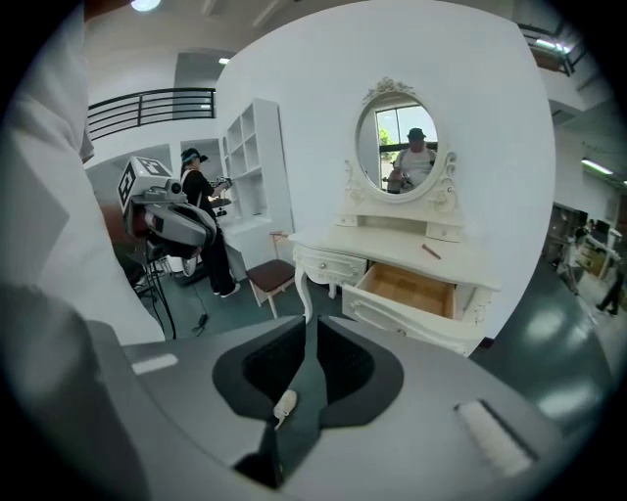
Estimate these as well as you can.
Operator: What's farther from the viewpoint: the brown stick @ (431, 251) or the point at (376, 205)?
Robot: point at (376, 205)
